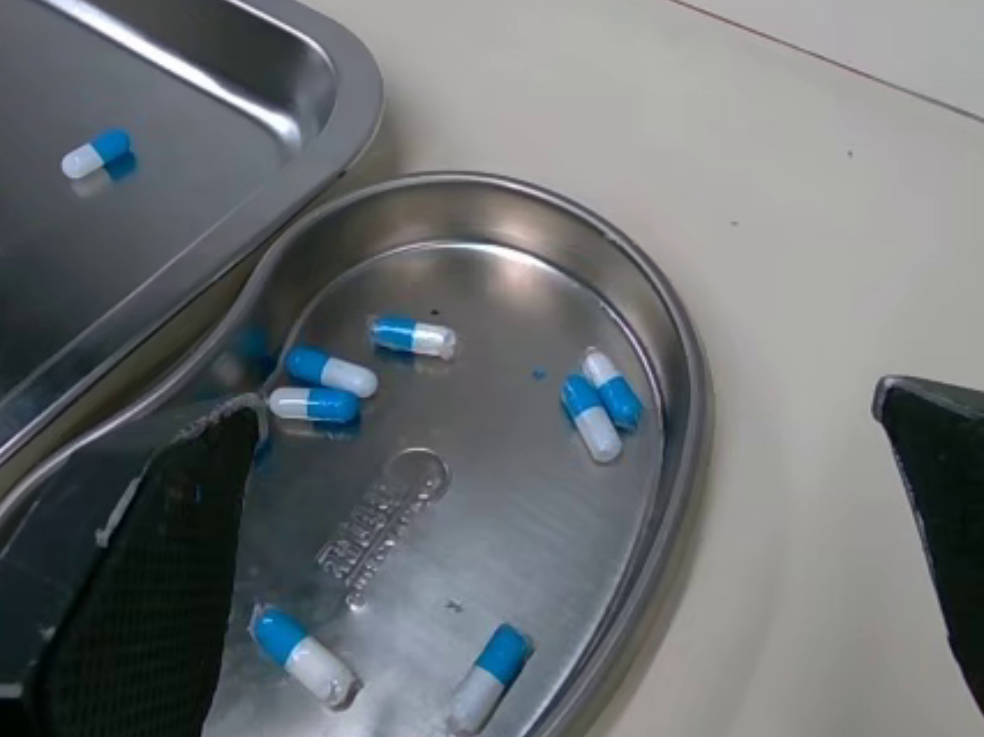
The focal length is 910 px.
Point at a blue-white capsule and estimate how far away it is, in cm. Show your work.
Pixel: (509, 650)
Endpoints: (453, 733), (519, 633)
Size in pixels = sqrt((519 - 453)^2 + (733 - 633)^2) = 120 px
Physical size: about 2.2 cm
Depth = focal length * physical size / size in pixels = 910 * 2.2 / 120 = 16.7 cm
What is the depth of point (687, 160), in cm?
25.5
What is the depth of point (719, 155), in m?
0.256
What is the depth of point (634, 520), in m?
0.187
